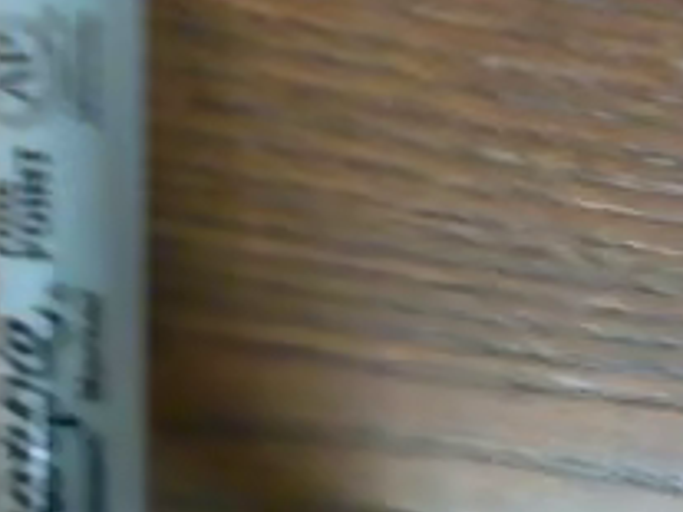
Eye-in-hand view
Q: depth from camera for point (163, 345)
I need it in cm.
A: Looks like 8.7 centimetres.
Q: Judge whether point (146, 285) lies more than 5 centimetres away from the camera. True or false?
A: True
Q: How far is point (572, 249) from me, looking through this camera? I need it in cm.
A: 9.3 centimetres, roughly.
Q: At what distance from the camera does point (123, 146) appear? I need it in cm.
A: I'd estimate 7.5 centimetres.
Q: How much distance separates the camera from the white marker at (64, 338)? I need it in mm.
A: The camera is 74 millimetres from the white marker at (64, 338).
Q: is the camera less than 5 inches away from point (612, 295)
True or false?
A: True
